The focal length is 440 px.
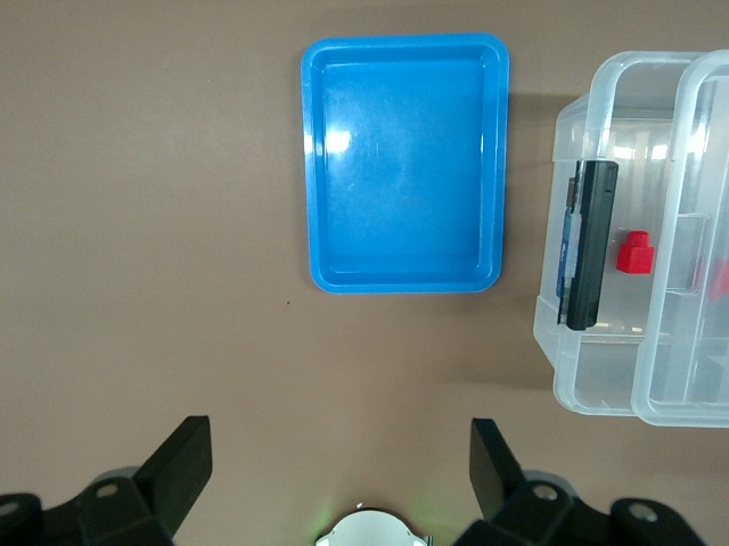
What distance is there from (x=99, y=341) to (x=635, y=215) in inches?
32.20

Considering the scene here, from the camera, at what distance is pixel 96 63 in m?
0.592

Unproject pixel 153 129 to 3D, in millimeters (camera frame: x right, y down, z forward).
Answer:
(-299, -207, 610)

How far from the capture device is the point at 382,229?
2.070 ft

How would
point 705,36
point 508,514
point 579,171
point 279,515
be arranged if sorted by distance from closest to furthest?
point 508,514 → point 579,171 → point 705,36 → point 279,515

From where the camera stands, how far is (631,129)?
589mm

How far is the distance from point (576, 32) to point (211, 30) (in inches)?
18.85

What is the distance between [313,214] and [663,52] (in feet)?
1.386

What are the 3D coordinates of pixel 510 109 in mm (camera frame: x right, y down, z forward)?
(192, -227, 591)

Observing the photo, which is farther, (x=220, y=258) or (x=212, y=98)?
(x=220, y=258)

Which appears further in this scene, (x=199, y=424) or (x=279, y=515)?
(x=279, y=515)

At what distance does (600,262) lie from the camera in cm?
46.2

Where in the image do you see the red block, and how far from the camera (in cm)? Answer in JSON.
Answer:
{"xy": [635, 254], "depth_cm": 58.9}

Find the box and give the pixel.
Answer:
[592,377]

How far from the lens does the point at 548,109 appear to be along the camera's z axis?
0.589m

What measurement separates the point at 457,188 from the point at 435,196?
0.032 metres

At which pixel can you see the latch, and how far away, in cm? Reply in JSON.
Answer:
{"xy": [591, 243], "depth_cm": 45.5}

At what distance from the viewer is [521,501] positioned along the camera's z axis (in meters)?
0.102

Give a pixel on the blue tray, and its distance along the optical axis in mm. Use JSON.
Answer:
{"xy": [404, 51], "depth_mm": 560}

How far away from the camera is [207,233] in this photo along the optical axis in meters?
0.641

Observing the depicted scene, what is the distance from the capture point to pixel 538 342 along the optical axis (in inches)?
26.15
